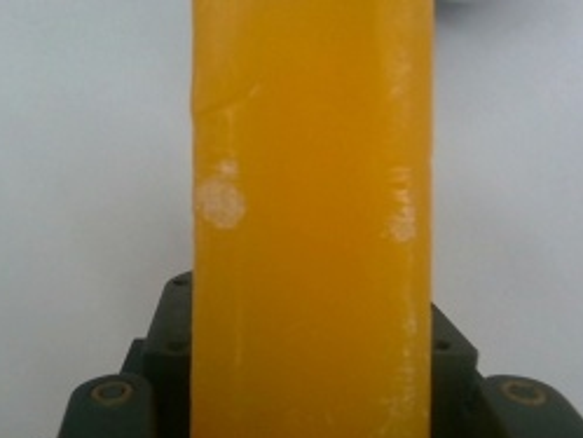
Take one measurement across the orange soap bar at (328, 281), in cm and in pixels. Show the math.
Physical size: about 3.2 cm
Opposite edges: (195, 281), (429, 281)
Size in pixels = 429 - 195 = 234 px
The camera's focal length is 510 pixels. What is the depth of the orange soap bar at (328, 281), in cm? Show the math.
Distance = focal length * physical size / size in pixels = 510 * 3.2 / 234 = 7.0 cm
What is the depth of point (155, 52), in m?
0.20
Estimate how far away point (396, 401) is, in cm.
6.8
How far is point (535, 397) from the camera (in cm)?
7.3
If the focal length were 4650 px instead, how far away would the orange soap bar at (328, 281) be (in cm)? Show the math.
Distance = focal length * physical size / size in pixels = 4650 * 3.2 / 234 = 63.6 cm
